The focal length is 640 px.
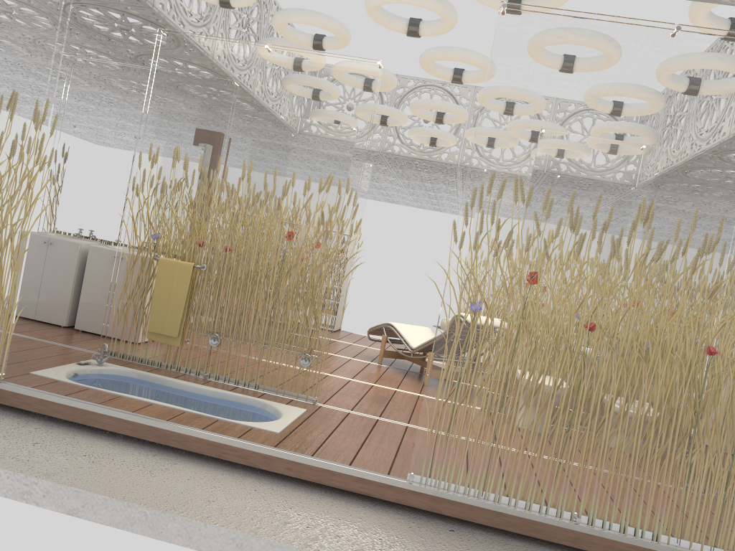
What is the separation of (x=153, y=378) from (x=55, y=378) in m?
0.74

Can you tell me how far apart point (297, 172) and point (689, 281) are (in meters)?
2.79

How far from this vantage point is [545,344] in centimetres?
330

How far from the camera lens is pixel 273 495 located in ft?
10.9

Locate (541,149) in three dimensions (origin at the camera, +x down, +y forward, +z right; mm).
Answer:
(-656, 3312, 906)

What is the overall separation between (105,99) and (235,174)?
243cm

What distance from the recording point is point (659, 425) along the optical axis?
127 inches

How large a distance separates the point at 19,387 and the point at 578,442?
3221 mm

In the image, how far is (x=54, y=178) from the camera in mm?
6465

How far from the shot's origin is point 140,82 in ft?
20.8

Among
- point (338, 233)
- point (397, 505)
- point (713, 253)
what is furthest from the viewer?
point (338, 233)

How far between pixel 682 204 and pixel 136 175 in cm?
386

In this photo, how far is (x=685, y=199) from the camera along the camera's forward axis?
320cm

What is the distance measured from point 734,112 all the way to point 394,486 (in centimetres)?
259

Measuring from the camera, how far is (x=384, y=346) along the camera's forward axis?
7233mm

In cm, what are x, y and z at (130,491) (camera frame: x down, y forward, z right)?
(103, 305, -113)

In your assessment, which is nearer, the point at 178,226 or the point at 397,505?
the point at 397,505

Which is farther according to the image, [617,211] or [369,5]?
[369,5]

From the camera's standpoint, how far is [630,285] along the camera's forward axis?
10.6 feet

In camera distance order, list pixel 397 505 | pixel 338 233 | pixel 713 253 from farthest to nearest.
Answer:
pixel 338 233 > pixel 397 505 > pixel 713 253

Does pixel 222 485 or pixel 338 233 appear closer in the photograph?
pixel 222 485

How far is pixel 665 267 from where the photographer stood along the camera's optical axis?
10.6 ft

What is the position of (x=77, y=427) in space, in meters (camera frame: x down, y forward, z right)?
(0.90, 3.78, -1.72)
